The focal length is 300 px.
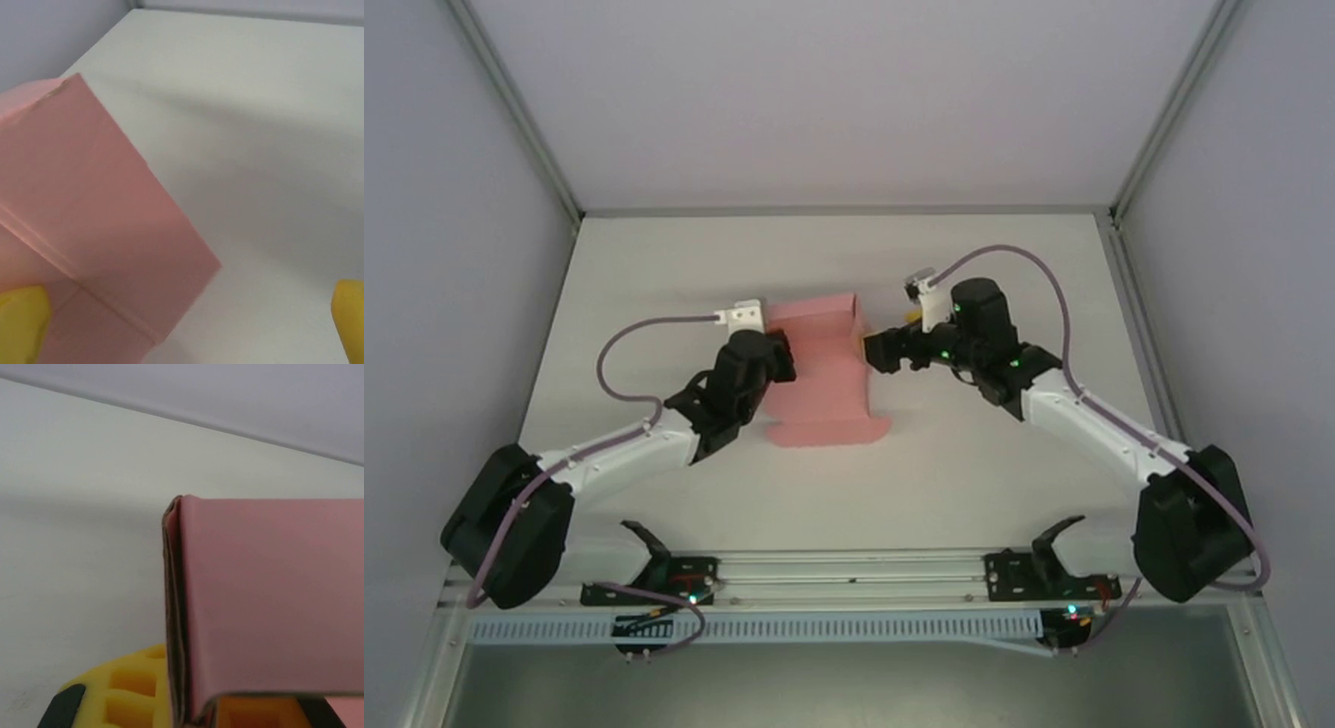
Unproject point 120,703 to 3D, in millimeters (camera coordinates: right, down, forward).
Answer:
(-12, 31, 59)

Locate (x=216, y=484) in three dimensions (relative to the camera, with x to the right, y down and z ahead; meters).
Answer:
(0.046, -0.082, 0.395)

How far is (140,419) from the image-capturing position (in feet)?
1.442

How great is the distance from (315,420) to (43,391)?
1.403 feet

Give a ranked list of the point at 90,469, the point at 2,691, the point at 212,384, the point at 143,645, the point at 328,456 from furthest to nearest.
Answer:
the point at 328,456 → the point at 212,384 → the point at 90,469 → the point at 143,645 → the point at 2,691

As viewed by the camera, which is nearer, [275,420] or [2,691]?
[2,691]

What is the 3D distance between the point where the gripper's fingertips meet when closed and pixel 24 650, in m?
0.180

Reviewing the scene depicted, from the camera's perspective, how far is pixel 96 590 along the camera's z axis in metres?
0.262

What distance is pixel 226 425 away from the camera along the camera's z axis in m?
0.494

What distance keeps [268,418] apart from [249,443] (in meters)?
0.059

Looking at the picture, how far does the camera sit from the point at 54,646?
22.7 cm

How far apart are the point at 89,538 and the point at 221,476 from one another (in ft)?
0.676

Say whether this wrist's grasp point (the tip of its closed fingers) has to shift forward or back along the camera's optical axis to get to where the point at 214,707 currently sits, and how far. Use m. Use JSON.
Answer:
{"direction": "back", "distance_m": 0.037}

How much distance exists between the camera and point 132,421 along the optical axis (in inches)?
16.99

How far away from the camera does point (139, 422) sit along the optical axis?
1.420 feet

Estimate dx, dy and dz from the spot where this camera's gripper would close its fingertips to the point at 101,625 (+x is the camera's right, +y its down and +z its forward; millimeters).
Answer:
(-71, 31, 152)

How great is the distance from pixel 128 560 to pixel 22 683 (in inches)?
5.07

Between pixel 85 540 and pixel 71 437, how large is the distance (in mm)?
161

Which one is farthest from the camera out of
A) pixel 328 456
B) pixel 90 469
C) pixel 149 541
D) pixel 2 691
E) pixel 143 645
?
pixel 328 456

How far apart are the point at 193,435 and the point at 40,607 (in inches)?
13.03

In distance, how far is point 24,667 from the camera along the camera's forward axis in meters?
0.214

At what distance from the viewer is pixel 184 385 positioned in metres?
0.438

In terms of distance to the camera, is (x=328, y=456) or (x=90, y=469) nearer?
(x=90, y=469)

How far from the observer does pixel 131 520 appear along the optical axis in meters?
0.320

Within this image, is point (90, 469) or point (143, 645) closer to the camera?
point (143, 645)

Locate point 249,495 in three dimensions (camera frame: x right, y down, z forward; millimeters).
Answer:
(92, -68, 401)

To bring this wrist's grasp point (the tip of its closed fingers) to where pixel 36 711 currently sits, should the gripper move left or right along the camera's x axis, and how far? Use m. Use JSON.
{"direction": "left", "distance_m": 0.102}
